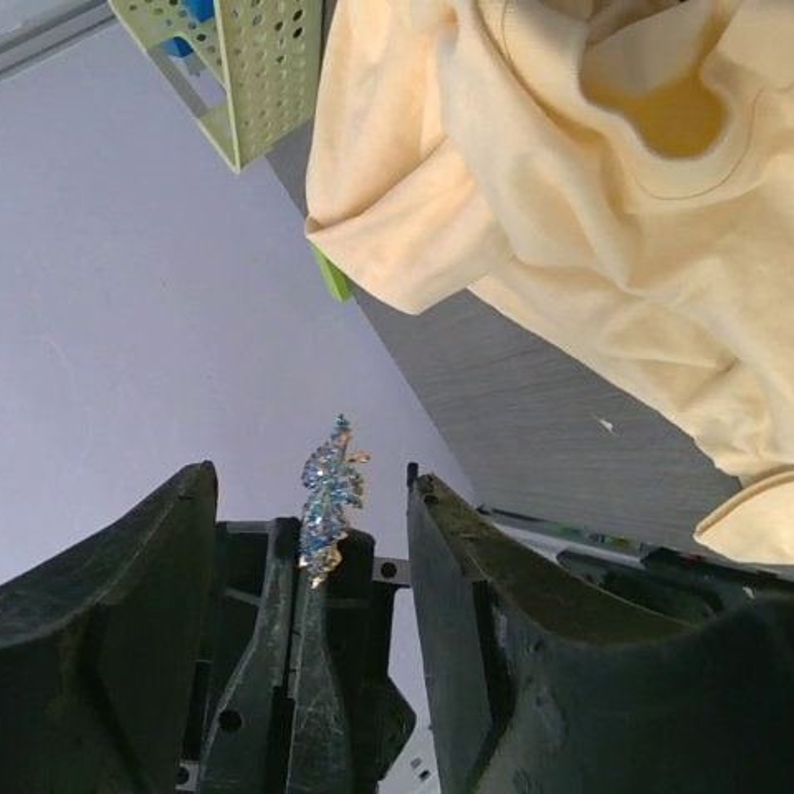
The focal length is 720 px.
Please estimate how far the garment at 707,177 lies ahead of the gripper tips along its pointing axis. Roughly 5 inches.
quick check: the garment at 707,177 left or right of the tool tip It's right for the garment at 707,177.
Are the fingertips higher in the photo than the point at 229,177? No.
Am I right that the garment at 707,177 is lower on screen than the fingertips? No.
